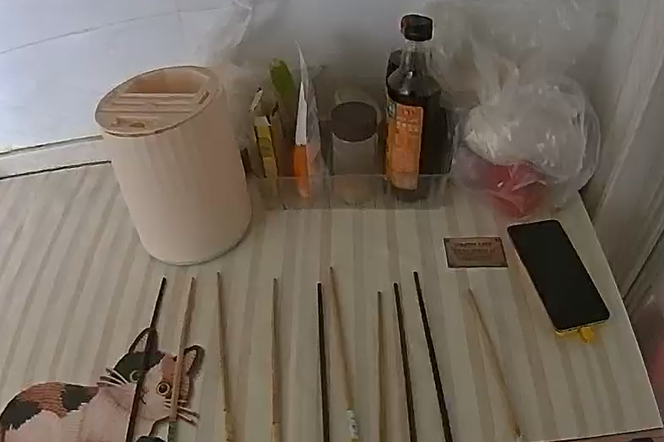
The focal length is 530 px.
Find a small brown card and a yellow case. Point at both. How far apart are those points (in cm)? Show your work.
Small brown card: pixel (476, 253), depth ≈ 64.9 cm
Yellow case: pixel (558, 273), depth ≈ 61.4 cm
Offset in the image plane ≈ 9.9 cm
Depth offset = 64.9 - 61.4 = 3.5 cm
Distance = √(offset in the image plane² + depth offset²) = √(9.9² + 3.5²) = 10.5 cm
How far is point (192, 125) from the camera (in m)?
0.48
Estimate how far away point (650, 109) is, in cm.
59.8
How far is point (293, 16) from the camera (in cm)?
60.8
